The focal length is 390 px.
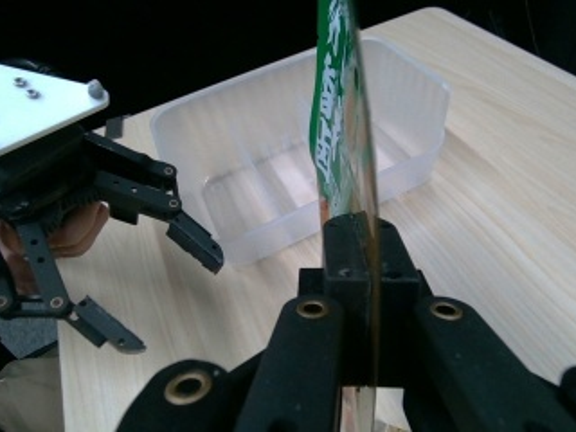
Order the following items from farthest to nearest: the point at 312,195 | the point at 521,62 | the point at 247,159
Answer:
the point at 521,62 > the point at 247,159 > the point at 312,195

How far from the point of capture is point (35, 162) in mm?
210

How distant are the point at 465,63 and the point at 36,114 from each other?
0.483 meters

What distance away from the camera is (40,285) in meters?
0.202

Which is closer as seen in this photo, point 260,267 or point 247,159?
point 260,267

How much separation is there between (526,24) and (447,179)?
3.994 ft

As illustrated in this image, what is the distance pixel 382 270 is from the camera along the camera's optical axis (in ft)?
0.251

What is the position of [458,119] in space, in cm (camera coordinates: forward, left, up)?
(42.4, -19.0, 10.8)

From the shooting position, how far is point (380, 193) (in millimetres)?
346

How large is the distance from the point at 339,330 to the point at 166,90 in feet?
3.080

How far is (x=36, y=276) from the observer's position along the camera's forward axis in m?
0.203

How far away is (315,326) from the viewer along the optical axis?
6.6 cm

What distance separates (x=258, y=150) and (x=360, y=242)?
347mm

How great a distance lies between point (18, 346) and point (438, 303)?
1.325 meters

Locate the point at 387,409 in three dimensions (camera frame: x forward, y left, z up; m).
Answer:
(0.253, -0.066, -0.128)

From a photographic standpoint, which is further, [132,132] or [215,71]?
[215,71]

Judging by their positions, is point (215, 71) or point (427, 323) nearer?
point (427, 323)

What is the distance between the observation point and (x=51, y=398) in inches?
15.21

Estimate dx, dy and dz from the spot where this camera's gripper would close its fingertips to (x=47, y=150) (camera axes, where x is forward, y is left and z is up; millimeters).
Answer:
(103, 143, 41)

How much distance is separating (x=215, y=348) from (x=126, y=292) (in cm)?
10.4

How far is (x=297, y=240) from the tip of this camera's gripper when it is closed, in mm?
238

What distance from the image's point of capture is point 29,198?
0.214 meters

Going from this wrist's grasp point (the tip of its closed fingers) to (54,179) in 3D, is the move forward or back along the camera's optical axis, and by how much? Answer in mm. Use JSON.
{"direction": "forward", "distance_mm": 111}

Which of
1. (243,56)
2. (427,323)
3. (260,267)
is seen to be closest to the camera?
(427,323)

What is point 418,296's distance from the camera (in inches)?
2.89

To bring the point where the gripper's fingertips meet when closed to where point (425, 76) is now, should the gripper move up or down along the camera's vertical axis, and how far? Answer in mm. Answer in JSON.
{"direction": "up", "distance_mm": 129}

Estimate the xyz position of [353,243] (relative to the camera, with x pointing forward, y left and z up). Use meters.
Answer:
(0.091, -0.015, -0.007)
